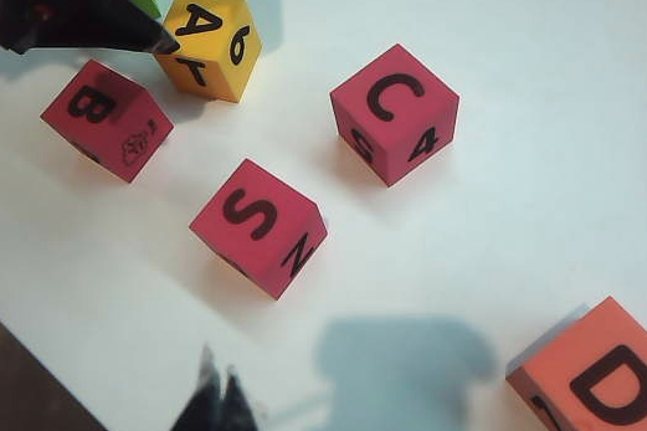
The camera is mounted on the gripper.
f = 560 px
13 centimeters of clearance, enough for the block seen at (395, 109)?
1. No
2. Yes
2
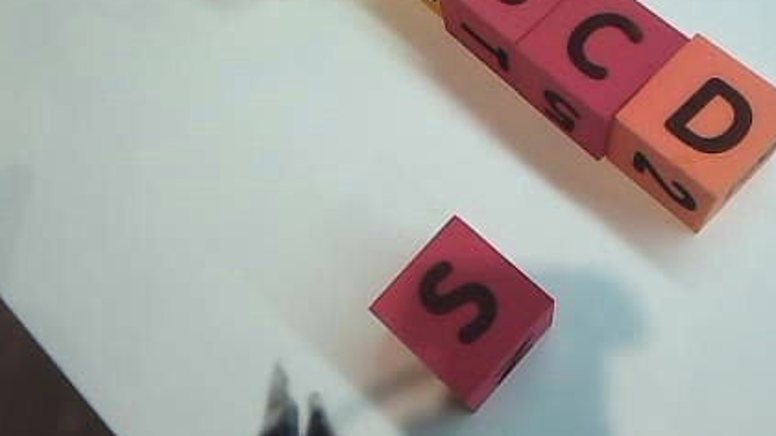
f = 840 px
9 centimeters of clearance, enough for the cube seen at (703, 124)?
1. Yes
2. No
1
